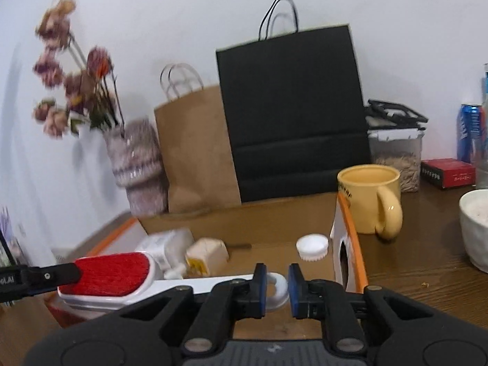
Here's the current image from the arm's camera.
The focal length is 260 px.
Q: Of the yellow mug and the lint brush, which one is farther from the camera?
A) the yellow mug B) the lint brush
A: A
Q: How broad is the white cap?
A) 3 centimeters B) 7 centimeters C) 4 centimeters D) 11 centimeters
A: C
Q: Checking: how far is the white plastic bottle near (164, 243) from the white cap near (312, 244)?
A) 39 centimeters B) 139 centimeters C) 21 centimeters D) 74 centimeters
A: C
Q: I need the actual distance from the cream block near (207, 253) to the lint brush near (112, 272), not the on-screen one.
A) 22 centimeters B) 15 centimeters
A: B
